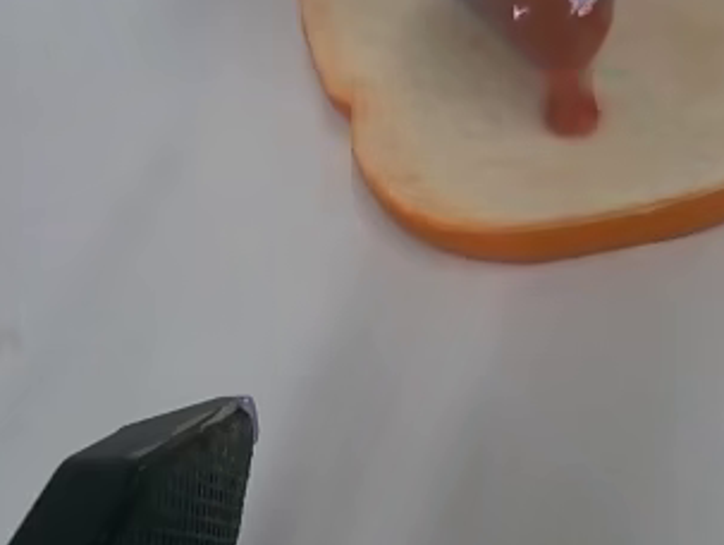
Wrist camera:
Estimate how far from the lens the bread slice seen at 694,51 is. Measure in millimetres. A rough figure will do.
Approximately 162 millimeters.
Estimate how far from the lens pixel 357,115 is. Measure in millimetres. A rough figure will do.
Approximately 170 millimeters.
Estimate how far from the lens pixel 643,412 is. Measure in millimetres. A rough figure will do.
Approximately 144 millimeters.
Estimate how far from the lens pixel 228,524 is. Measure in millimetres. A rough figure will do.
Approximately 96 millimeters.
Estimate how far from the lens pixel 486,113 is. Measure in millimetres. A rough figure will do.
Approximately 164 millimeters.
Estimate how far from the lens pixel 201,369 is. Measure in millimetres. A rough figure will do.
Approximately 165 millimeters.
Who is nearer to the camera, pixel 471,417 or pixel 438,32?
It's pixel 471,417.
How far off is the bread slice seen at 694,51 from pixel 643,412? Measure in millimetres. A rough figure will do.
Around 65 millimeters, point to point.
